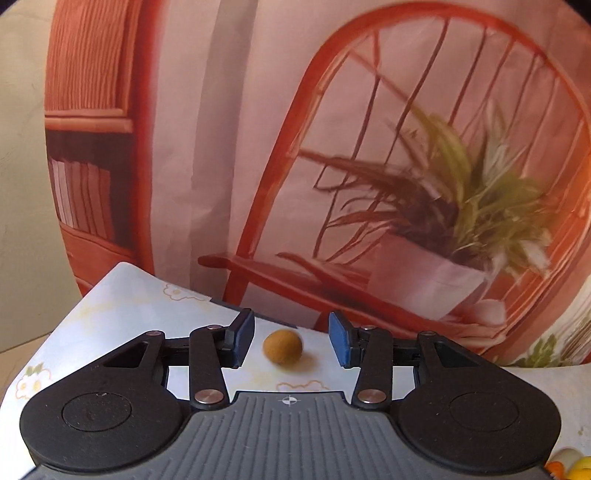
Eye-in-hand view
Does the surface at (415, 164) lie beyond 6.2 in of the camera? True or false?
true
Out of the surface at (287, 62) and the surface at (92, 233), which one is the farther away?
surface at (92, 233)
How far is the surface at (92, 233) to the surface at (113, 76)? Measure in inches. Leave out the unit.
8.1
